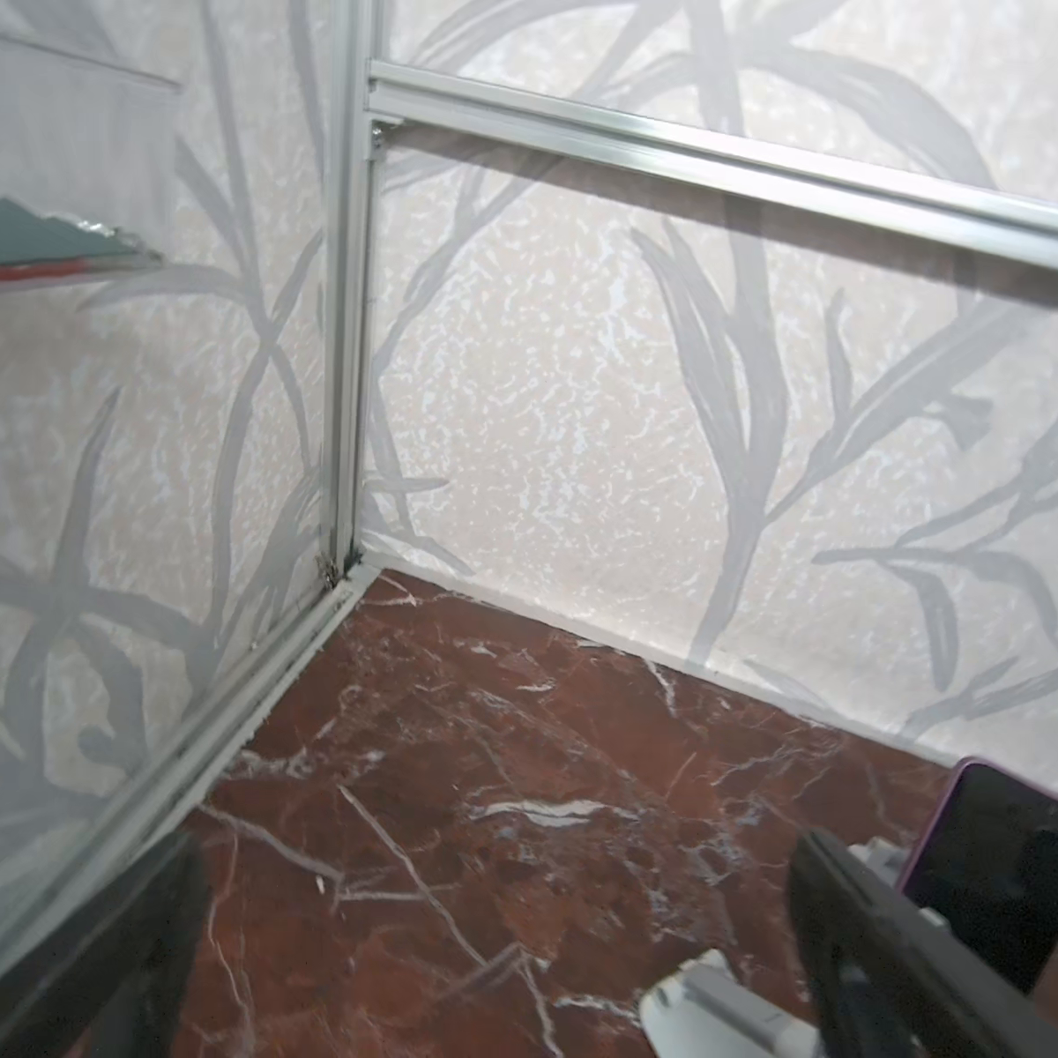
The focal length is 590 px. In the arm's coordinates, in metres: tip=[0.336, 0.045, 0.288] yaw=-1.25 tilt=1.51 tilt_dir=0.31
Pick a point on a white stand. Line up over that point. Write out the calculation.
White stand: pixel (708, 1007)
Where the gripper would land: below the picture
Error right in the picture ~ 0.160 m
Error up in the picture ~ 0.092 m
Picture right, in the arm's axes = (cos(yaw), sin(yaw)) = (cos(-1.25), sin(-1.25)) = (0.315, -0.949)
Picture up, in the arm's axes = (-sin(yaw), cos(yaw)) = (0.949, 0.315)
Move = error right * picture right + error up * picture up = 0.160 * (0.315, -0.949) + 0.092 * (0.949, 0.315) = (0.138, -0.123) m
Target = tip + move = (0.336, 0.045) + (0.138, -0.123) = (0.474, -0.078) m
Length of the move = sqrt(0.138**2 + (-0.123)**2) = 0.185 m
Lined up to begin with (within 0.02 m)? 0.185 >= 0.02, so no
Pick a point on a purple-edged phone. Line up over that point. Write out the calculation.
Purple-edged phone: pixel (999, 879)
Where the gripper would land: below the picture
Error right in the picture ~ 0.311 m
Error up in the picture ~ 0.128 m
Picture right, in the arm's axes = (cos(yaw), sin(yaw)) = (cos(-1.25), sin(-1.25)) = (0.315, -0.949)
Picture up, in the arm's axes = (-sin(yaw), cos(yaw)) = (0.949, 0.315)
Move = error right * picture right + error up * picture up = 0.311 * (0.315, -0.949) + 0.128 * (0.949, 0.315) = (0.219, -0.255) m
Target = tip + move = (0.336, 0.045) + (0.219, -0.255) = (0.555, -0.210) m
Length of the move = sqrt(0.219**2 + (-0.255)**2) = 0.336 m
Lined up to begin with (within 0.02 m)? 0.336 >= 0.02, so no
